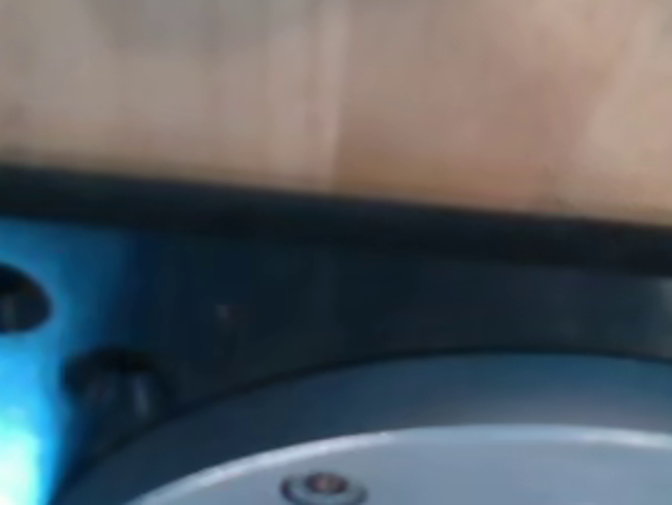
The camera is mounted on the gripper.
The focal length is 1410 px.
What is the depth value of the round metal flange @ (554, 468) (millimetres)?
The depth is 138 mm.
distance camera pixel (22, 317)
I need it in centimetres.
Roughly 14.3 cm.
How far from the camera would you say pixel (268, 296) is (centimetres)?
Depth: 13.8 cm.
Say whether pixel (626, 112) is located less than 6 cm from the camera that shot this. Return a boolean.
false
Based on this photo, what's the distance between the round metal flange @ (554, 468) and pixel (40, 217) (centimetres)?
I'd say 5.5 cm.
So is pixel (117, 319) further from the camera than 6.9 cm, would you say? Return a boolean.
true
